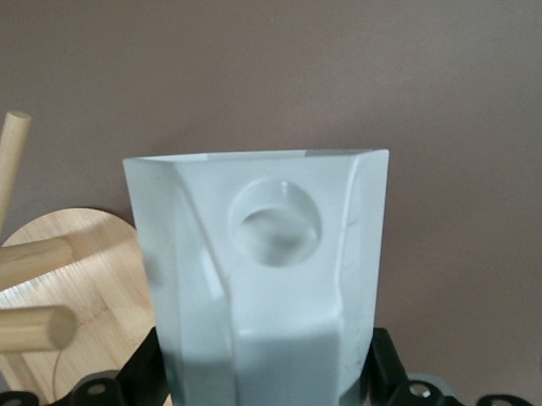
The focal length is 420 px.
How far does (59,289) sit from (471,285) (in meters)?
0.387

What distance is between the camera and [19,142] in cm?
19.9

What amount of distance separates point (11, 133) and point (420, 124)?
13.89 inches

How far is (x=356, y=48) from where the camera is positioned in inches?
15.94

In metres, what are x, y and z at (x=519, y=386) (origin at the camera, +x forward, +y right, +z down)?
(0.424, 0.265, 0.196)

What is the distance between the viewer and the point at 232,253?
108 mm

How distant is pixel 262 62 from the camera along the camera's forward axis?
15.27 inches

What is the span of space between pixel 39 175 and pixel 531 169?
485mm

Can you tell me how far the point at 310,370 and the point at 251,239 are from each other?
41mm

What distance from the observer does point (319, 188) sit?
0.360 ft

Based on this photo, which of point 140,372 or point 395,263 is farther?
point 395,263

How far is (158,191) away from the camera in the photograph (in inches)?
4.25

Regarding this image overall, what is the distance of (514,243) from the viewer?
1.408ft

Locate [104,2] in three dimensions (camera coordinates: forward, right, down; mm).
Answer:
(365, -144, -174)

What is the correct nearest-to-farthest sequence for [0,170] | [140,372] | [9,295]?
[140,372] < [0,170] < [9,295]

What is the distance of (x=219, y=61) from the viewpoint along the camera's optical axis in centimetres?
38.1

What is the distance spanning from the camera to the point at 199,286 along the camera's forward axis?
0.364 ft

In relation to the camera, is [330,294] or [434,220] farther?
[434,220]

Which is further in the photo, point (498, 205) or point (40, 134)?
point (498, 205)

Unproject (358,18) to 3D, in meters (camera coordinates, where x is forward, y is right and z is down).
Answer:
(0.406, 0.087, -0.184)

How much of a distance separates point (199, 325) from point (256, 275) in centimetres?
2.2

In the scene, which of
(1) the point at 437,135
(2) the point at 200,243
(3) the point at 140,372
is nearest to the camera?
(2) the point at 200,243

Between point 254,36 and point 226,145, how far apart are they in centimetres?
10.7
